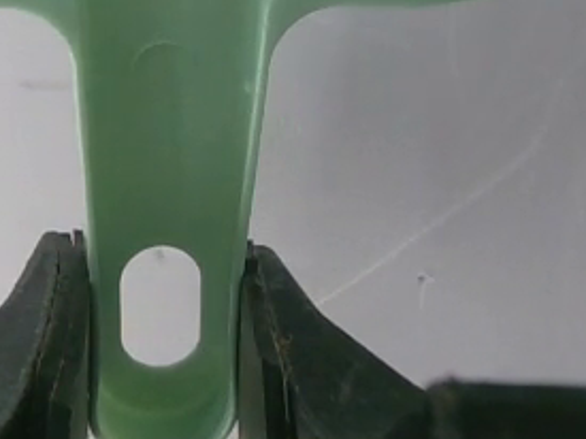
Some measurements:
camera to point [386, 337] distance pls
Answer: The camera is 187 millimetres from point [386, 337].
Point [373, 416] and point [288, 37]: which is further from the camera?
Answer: Point [288, 37] sits farther back.
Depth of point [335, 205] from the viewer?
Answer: Its depth is about 178 millimetres.
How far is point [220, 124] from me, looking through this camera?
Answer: Looks like 115 millimetres.
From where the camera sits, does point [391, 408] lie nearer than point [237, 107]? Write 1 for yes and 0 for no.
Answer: 1
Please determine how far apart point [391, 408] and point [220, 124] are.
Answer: About 51 millimetres, straight-line.
